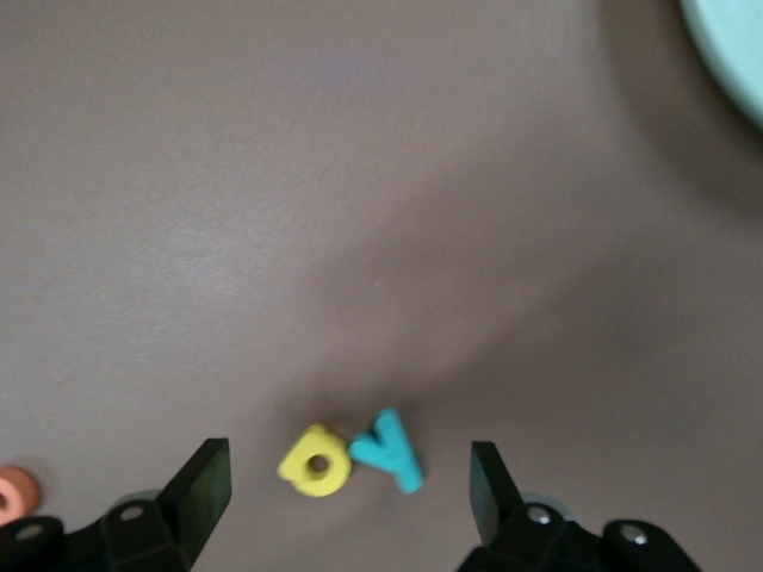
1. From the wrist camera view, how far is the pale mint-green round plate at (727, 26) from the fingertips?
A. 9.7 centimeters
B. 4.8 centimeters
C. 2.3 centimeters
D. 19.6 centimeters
D
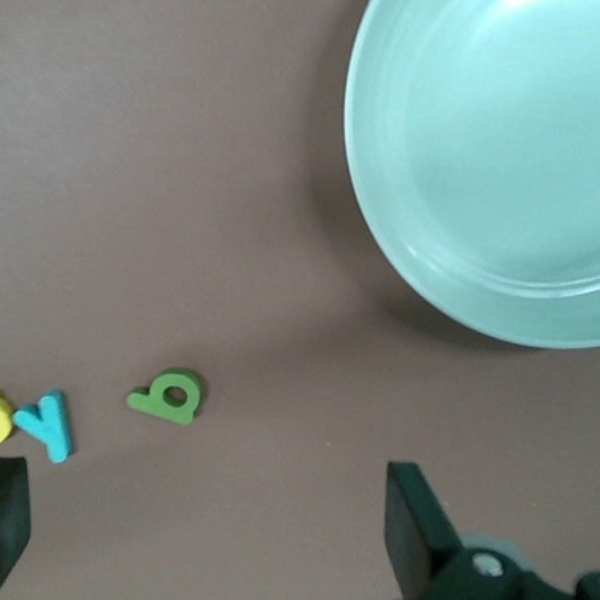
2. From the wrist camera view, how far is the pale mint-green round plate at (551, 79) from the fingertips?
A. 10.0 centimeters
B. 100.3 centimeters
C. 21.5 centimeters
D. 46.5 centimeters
C
